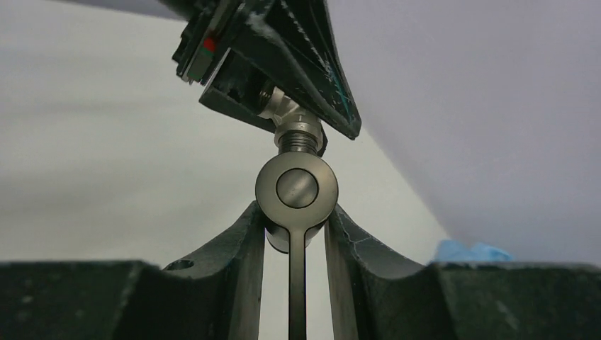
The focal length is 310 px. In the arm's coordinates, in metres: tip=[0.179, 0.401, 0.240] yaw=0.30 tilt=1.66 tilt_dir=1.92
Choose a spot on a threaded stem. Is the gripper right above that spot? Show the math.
Threaded stem: at (297, 141)
Spot straight below the gripper: (179, 334)
Error right in the picture ~ -0.009 m (as if seen from straight overhead; perspective puts the point's pixel right of the landing spot)
Error up in the picture ~ 0.024 m
Picture right, in the arm's axes = (cos(yaw), sin(yaw)) = (cos(0.30), sin(0.30)) = (0.955, 0.296)
Picture up, in the arm's axes = (-sin(yaw), cos(yaw)) = (-0.296, 0.955)
Move = error right * picture right + error up * picture up = -0.009 * (0.955, 0.296) + 0.024 * (-0.296, 0.955) = (-0.016, 0.020) m
New position = tip + move = (0.179, 0.401) + (-0.016, 0.020) = (0.163, 0.421) m
Length of the move = sqrt((-0.016)**2 + 0.020**2) = 0.026 m
Lined up (within 0.02 m)? 0.026 >= 0.02, so no
